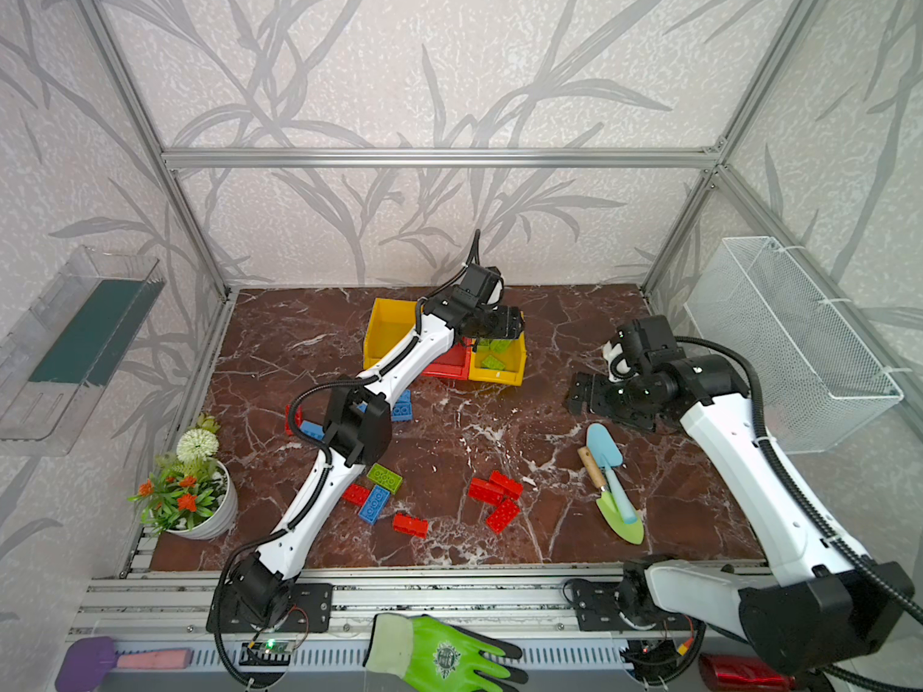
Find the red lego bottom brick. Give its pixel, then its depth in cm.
(402, 522), 81.4 cm
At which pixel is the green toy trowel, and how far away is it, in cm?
(606, 501), 85.9 cm
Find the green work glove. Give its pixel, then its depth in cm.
(428, 655), 70.0 cm
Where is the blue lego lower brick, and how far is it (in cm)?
(374, 506), 84.5 cm
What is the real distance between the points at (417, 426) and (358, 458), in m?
0.325
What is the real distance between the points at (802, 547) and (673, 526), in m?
0.493
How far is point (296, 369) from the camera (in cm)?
106.6
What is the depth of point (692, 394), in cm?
49.9
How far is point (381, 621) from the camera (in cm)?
72.1
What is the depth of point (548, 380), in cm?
104.6
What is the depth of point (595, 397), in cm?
68.2
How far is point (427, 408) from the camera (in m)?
1.001
